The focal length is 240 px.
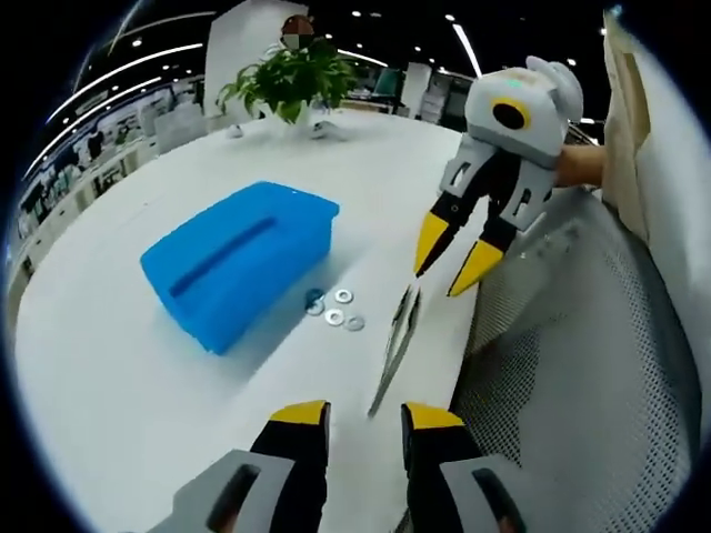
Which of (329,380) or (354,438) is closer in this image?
(354,438)

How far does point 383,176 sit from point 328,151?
0.188m

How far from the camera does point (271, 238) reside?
0.245 m

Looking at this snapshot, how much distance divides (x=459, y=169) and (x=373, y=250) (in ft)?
0.421

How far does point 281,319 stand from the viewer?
7.21 inches

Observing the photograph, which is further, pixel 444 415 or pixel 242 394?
pixel 242 394

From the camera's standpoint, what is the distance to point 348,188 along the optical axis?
356 millimetres

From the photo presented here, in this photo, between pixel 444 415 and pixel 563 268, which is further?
pixel 563 268

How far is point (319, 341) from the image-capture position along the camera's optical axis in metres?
0.175

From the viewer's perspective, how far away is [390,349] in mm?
179

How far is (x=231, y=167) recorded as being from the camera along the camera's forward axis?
0.401 metres

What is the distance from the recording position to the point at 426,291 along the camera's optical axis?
0.224 m

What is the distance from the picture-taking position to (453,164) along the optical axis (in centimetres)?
16.1

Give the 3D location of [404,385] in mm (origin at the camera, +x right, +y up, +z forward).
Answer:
(25, -71, 159)

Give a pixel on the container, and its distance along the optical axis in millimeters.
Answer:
(239, 261), 216 millimeters

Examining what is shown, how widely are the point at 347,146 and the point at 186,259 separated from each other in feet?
1.696

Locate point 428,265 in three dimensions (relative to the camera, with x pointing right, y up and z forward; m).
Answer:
(0.045, 0.017, 0.176)

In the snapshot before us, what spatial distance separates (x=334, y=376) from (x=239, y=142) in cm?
76.4
